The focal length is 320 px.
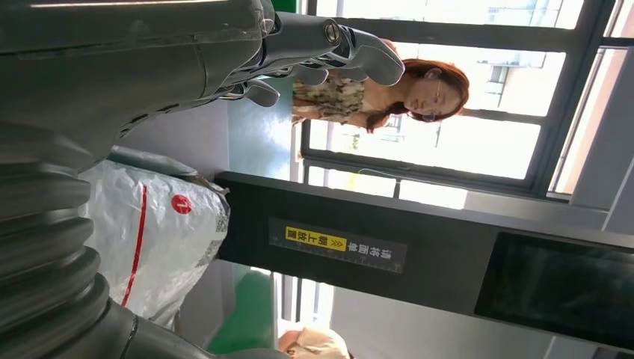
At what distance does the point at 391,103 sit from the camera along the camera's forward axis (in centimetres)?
100.9

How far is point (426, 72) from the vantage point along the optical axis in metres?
0.946
